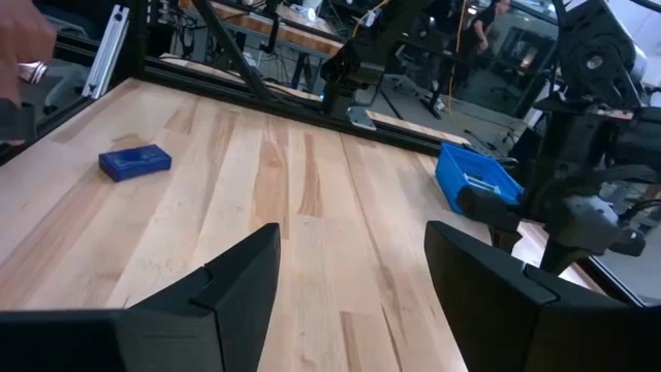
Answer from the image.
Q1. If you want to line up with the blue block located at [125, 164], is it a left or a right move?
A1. left

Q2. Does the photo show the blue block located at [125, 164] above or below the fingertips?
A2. above

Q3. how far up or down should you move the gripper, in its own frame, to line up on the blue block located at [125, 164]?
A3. down: 4.7 centimetres

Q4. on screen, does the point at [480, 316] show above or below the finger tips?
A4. below

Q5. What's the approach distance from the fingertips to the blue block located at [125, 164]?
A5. 23.2 centimetres

